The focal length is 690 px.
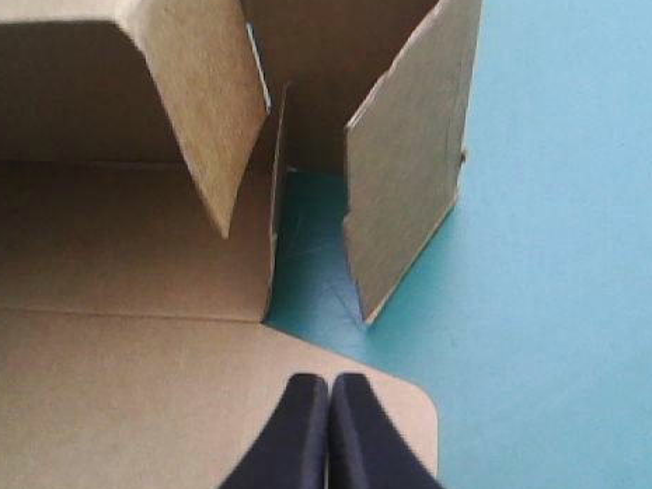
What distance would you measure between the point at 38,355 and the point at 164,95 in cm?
20.2

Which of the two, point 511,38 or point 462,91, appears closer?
point 462,91

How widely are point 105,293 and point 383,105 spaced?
0.697 ft

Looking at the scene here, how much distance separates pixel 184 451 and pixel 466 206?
202mm

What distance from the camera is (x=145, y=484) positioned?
1.131 feet

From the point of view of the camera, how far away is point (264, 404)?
0.36m

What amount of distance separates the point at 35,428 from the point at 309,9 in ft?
0.83

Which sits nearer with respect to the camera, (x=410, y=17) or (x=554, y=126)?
(x=410, y=17)

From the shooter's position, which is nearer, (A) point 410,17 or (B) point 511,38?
(A) point 410,17

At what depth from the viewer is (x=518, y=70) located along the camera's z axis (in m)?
0.43

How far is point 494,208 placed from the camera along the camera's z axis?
0.39 metres

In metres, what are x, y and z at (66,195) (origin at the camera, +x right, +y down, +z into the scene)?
(-0.158, -0.030, 0.423)

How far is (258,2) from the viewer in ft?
1.03

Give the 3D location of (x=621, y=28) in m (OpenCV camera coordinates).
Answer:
(0.185, -0.136, 0.439)

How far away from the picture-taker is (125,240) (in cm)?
40.7

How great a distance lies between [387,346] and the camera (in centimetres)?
36.7

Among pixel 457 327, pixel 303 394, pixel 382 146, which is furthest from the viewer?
pixel 457 327

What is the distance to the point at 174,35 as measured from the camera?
0.25 meters

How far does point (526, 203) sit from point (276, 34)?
17.0 cm

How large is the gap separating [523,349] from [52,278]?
26.5cm

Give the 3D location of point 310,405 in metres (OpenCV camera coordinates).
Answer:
(-0.002, 0.024, 0.103)

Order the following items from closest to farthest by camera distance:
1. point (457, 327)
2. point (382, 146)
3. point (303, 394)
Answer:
1. point (303, 394)
2. point (382, 146)
3. point (457, 327)

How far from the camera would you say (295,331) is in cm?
37.5
